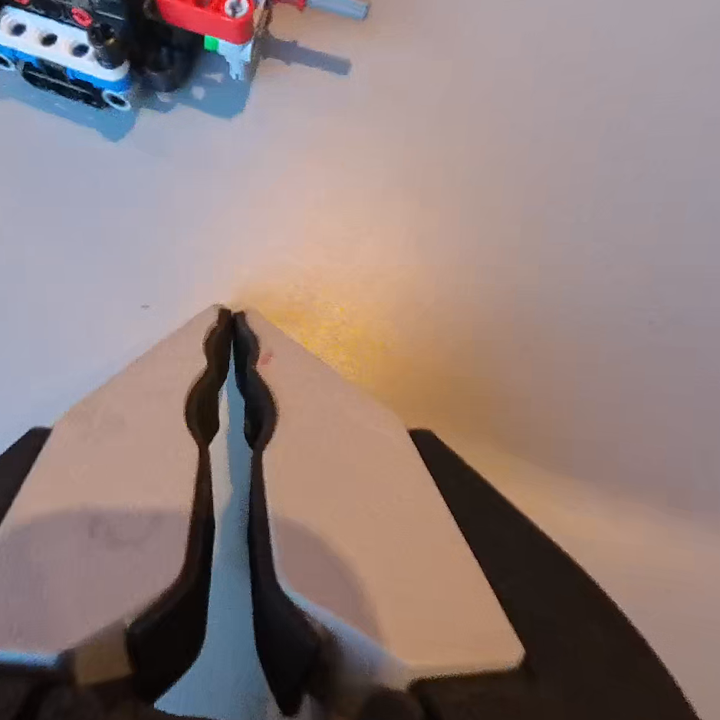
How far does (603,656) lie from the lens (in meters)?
0.07

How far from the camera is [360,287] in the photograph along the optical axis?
0.520ft

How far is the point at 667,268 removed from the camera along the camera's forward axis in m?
0.17

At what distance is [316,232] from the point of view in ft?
0.52

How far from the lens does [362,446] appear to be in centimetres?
9.4
